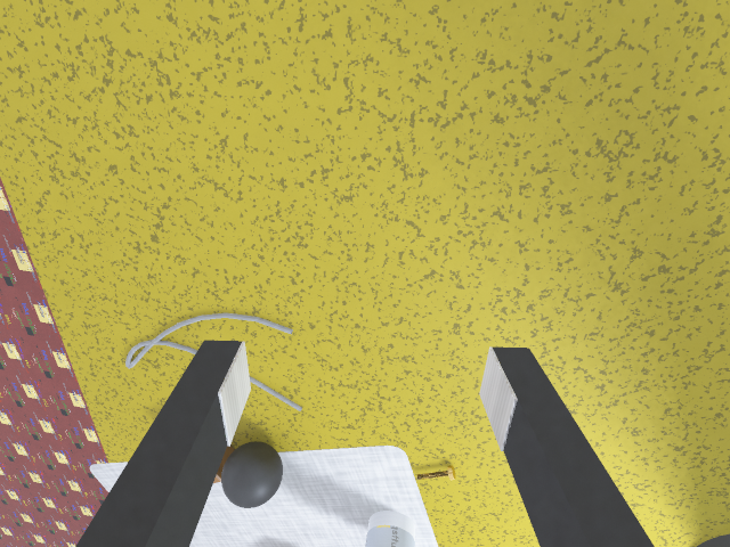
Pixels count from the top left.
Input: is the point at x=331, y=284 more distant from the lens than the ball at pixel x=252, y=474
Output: no
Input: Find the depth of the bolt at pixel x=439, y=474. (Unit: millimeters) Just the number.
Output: 360
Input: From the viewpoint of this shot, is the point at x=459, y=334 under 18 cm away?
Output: no
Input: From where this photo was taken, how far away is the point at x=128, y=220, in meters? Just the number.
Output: 0.291
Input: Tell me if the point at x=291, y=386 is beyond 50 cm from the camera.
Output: no
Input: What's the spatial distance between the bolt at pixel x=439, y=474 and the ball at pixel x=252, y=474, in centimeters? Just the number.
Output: 17.2
